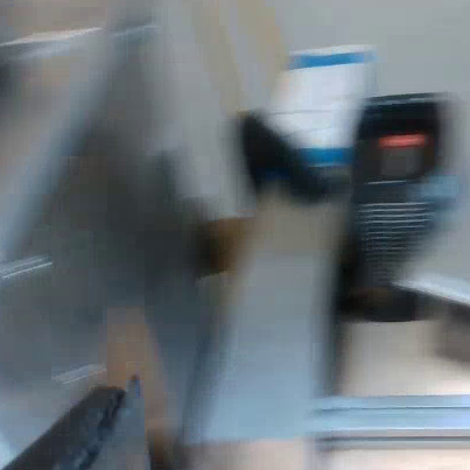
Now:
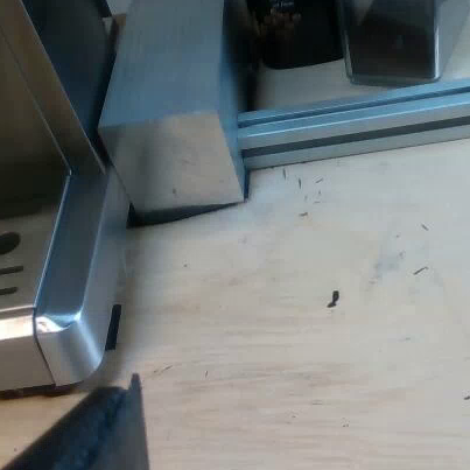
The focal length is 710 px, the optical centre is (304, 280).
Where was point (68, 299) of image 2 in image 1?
out of view
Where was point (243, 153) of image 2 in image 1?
[314, 439]
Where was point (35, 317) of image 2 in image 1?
out of view
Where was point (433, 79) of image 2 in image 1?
out of view
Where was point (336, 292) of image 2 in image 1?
out of view
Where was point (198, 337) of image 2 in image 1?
out of view
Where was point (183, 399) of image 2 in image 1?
out of view
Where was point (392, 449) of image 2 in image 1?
out of view
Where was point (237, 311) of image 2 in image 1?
out of view
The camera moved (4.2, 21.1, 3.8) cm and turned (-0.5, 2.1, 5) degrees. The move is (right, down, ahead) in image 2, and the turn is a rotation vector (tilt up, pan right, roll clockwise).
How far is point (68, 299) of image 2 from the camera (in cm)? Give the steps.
Match in image 1: out of view, so can't triangulate
Depth ≈ 39.8 cm
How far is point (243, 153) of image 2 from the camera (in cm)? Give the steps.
Match in image 1: (314, 439)
Lens distortion: small
With the camera's turn undone = (314, 439) rotated by (0.5, -2.1, -5) degrees = (302, 432)
Shift in y = 432 - 153 = 279 px
Pixels from centre = 432 - 280 = 152 px
Depth = (focal length * move down - pixels from centre * move ahead) / shift = (710 * 21.1 - 152 * 3.8) / 279 = (14981 - 577.6) / 279 = 14403.4 / 279 = 51.6 cm
